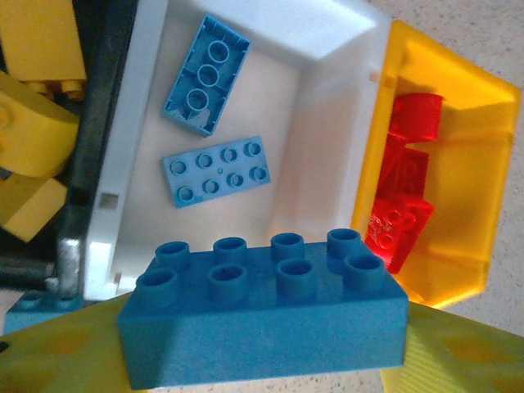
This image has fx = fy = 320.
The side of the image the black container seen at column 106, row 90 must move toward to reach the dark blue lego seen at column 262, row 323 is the right.
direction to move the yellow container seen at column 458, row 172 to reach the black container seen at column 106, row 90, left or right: left
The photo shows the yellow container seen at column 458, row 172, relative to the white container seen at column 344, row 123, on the right.
